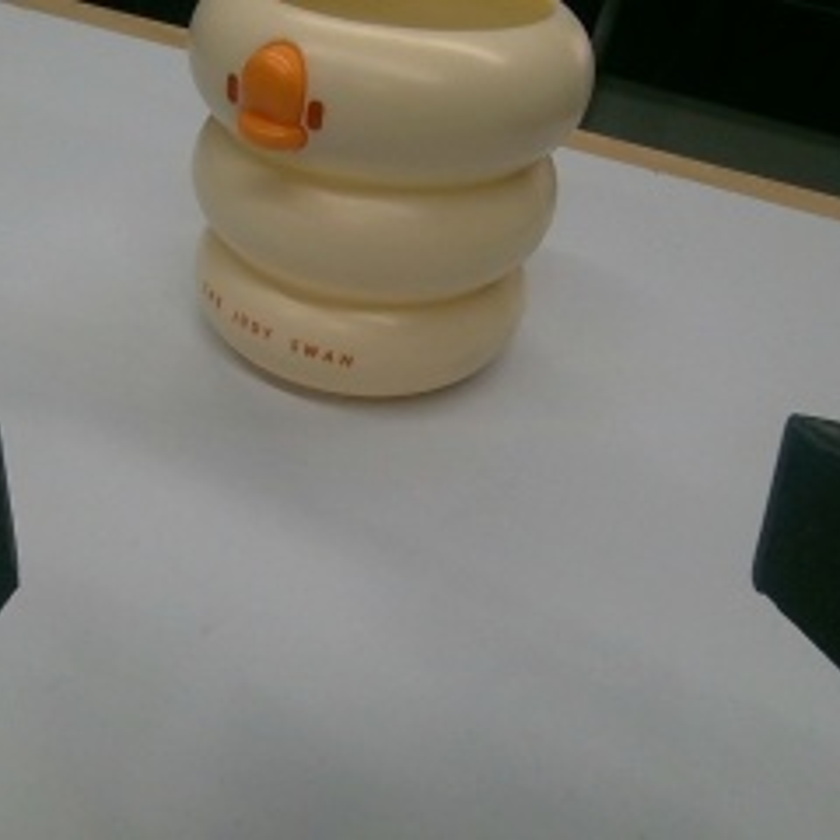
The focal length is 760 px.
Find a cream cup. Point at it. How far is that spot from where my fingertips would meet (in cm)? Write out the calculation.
Where the fingertips would meet: at (381, 463), depth ≈ 11.2 cm
Cream cup: at (386, 92), depth ≈ 15.9 cm
Forward = object depth - fingertip depth = 15.9 - 11.2 = 4.7 cm
Right of the fingertips ≈ 0.5 cm
Down from the fingertips ≈ -7.5 cm
Straight-line distance = √(forward² + right² + down²) = √(4.7² + 0.5² + (-7.5)²) = 8.9 cm
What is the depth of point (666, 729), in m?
0.153
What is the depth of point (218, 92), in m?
0.176
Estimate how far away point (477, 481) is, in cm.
20.1
